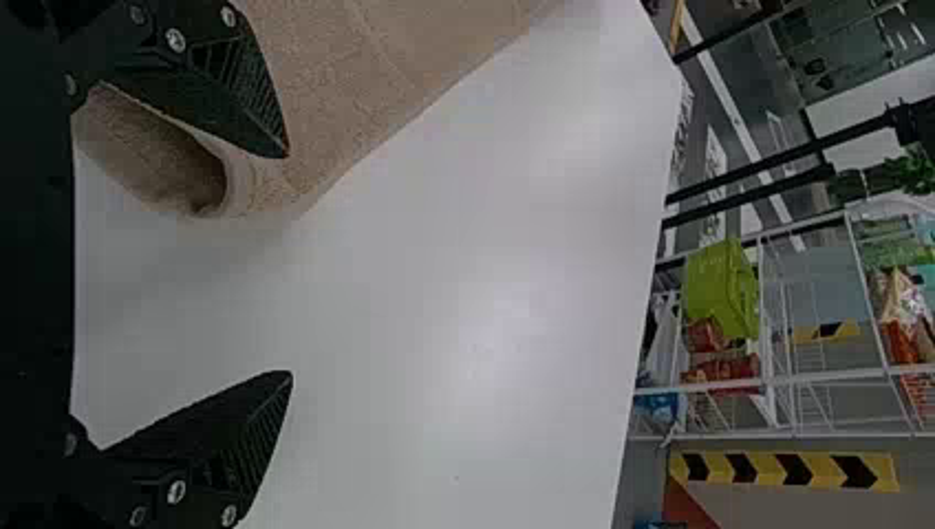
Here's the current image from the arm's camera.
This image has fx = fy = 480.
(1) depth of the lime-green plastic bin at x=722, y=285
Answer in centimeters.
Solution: About 170.0 cm
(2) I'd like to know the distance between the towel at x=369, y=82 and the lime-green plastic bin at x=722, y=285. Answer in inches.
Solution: About 66.5 in
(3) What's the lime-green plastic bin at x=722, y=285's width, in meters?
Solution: About 0.288 m
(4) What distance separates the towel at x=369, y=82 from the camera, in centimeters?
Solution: About 32.1 cm
